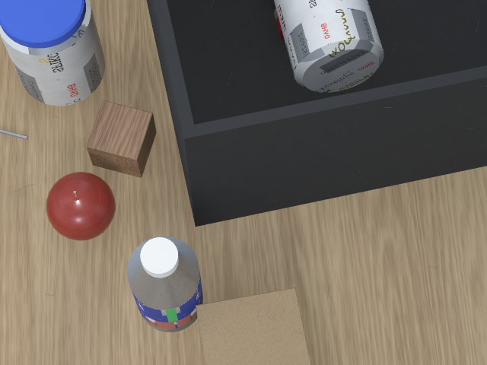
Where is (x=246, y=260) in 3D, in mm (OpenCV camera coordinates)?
(3, 73, 1017)

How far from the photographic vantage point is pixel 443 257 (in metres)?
1.018

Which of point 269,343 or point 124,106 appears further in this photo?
point 124,106

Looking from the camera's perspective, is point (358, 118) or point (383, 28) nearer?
point (358, 118)

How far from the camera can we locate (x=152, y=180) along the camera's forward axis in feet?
3.424

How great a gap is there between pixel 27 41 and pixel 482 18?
45.8cm

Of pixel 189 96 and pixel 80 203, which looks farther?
pixel 189 96

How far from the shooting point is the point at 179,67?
841 mm

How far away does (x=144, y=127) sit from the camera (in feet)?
3.311

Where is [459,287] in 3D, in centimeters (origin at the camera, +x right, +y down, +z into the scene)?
(20.1, 9.7, 100.9)

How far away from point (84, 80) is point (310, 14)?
23.7 cm

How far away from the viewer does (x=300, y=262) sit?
3.334ft

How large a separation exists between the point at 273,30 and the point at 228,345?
33.7cm

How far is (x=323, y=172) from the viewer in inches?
37.94

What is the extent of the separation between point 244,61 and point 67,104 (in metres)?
0.180

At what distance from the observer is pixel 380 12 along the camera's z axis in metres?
1.103

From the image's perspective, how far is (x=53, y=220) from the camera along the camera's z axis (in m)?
0.984

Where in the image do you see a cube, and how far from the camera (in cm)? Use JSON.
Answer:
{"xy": [122, 138], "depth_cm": 100.5}
